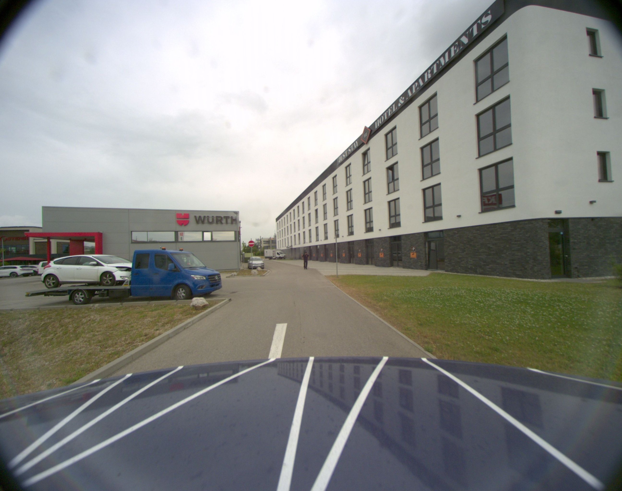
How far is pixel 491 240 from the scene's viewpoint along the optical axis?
1198 centimetres

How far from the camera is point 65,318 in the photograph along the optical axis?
25.9ft

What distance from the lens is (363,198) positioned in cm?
2430

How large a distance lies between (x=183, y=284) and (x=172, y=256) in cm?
144

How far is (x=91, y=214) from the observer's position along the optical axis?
2039 centimetres

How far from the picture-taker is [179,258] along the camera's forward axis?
9.73m

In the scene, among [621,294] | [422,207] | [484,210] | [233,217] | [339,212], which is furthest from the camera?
[339,212]

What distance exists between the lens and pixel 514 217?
10.9 metres

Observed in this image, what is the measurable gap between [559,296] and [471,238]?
21.2 feet

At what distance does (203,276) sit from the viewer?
928 centimetres

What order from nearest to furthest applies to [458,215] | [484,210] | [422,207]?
[484,210] → [458,215] → [422,207]

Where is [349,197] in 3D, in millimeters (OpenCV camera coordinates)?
(4804, -6554, 28215)

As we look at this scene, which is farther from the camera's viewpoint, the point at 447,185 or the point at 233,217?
the point at 233,217

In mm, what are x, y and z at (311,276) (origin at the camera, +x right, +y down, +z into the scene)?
(-75, 2159, 16843)

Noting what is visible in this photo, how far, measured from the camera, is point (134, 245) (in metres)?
21.4

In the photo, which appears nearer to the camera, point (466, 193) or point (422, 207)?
point (466, 193)

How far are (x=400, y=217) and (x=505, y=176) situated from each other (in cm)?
754

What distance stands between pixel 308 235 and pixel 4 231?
206 ft

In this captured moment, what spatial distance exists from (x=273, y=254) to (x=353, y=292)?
174 feet

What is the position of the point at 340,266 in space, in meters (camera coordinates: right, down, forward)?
(3.18, 2.12, 24.56)

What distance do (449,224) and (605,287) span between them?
6973mm

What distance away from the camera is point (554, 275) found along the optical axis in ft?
40.6

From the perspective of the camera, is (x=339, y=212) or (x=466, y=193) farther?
(x=339, y=212)
